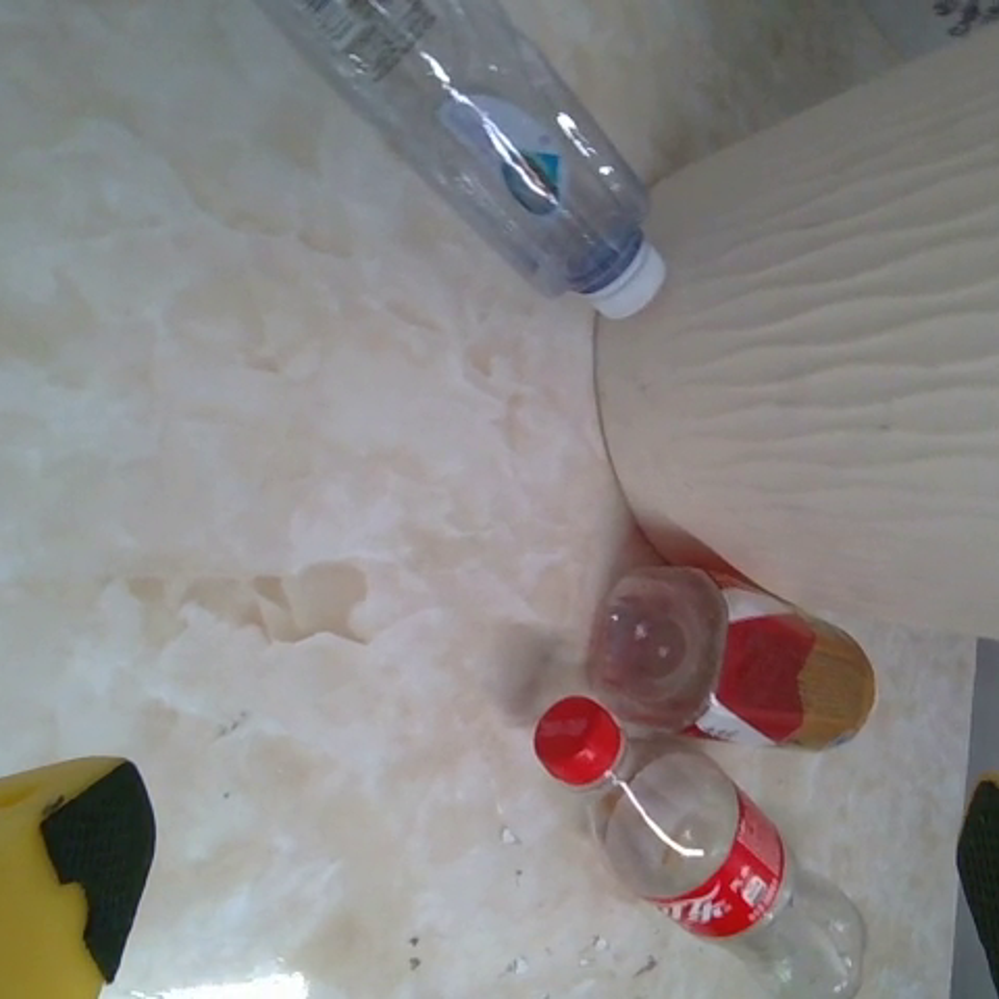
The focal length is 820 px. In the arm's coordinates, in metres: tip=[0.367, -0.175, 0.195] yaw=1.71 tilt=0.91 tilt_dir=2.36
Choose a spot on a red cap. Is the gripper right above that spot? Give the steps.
Red cap: at (577, 737)
Going straight down, the gripper lands at: (81, 652)
Gap right in the image ≈ 0.149 m
Gap up in the image ≈ -0.039 m
Image right, in the arm's axes = (cos(yaw), sin(yaw)) = (cos(1.71), sin(1.71)) = (-0.139, 0.990)
Image up, in the arm's axes = (-sin(yaw), cos(yaw)) = (-0.990, -0.139)
Move = gap right × image right + gap up × image up = 0.149 × (-0.139, 0.990) + (-0.039) × (-0.990, -0.139) = (0.018, 0.153) m
Goal = tip + move = (0.367, -0.175) + (0.018, 0.153) = (0.385, -0.022) m
Distance to move = √(0.018² + 0.153²) = 0.154 m
Lined up (within 0.02 m)? 0.154 ≥ 0.02, so no
